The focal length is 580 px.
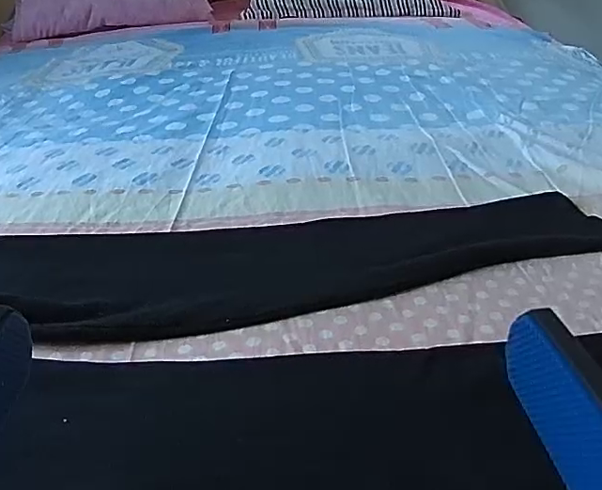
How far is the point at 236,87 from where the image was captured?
3.099 feet

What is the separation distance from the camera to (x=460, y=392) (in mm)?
331

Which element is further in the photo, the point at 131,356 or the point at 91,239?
the point at 91,239

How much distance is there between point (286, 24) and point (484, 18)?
56.2cm

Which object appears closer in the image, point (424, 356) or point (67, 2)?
point (424, 356)

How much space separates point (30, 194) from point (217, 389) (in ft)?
1.271

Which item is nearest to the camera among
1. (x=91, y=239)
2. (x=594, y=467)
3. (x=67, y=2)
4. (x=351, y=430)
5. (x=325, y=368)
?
(x=594, y=467)

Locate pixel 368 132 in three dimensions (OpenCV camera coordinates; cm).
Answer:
(8.9, -14.6, 74.4)

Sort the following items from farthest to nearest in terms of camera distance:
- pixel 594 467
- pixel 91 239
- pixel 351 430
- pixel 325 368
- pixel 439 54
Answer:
1. pixel 439 54
2. pixel 91 239
3. pixel 325 368
4. pixel 351 430
5. pixel 594 467

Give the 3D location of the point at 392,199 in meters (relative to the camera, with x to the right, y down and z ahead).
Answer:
(0.093, -0.045, 0.584)

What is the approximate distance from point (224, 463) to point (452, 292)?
21.6cm

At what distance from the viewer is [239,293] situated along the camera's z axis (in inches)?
17.03

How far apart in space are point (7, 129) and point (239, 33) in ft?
2.294

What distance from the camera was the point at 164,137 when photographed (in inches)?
29.28

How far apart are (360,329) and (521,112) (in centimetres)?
55.9

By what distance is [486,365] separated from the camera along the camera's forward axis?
348 millimetres

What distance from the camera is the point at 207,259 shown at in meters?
0.479

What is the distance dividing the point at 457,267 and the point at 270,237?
6.54 inches

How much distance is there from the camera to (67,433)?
0.317m

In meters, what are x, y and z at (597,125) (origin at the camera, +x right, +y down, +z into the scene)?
(0.428, -0.154, 0.740)

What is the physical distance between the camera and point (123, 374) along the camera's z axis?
1.186ft

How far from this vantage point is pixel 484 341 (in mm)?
374

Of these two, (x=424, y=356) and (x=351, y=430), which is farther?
(x=424, y=356)
